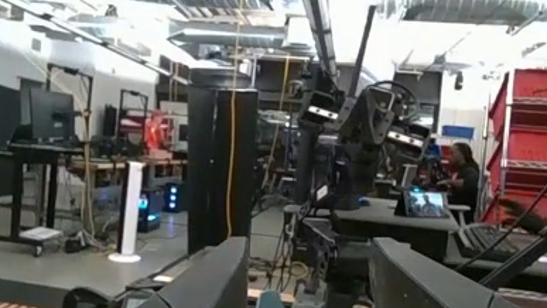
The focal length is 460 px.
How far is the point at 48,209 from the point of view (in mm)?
5106

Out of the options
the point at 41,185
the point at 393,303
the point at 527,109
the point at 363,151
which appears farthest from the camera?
the point at 41,185

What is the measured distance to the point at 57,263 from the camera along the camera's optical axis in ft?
13.851

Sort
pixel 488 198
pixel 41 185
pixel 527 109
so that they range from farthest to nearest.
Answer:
pixel 41 185, pixel 488 198, pixel 527 109

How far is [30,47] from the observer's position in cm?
532.9

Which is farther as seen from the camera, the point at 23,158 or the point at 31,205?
the point at 31,205

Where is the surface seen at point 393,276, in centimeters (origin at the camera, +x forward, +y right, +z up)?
(9.4, 2.5, -2.6)

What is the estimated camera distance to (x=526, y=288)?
1087 mm

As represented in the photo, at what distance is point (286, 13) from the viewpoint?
5.140 m

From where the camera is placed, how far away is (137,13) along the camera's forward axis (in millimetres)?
5536

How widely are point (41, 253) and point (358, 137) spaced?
15.278ft

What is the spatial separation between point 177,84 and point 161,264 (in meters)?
2.396

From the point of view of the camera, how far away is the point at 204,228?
524.7cm

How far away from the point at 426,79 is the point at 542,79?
80.75 inches

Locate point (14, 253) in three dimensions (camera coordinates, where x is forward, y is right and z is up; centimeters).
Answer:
(440.4, -251.7, -97.1)

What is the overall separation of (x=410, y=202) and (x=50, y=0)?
479.4 centimetres

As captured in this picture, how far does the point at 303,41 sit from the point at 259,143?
1.350 metres

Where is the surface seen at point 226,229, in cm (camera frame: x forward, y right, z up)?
(520.5, -53.1, -86.7)

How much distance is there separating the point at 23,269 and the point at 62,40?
2872 millimetres

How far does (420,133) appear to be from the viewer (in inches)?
25.49

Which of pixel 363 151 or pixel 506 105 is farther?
pixel 506 105

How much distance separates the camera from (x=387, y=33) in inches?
196.17

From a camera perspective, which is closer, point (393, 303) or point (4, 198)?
point (393, 303)
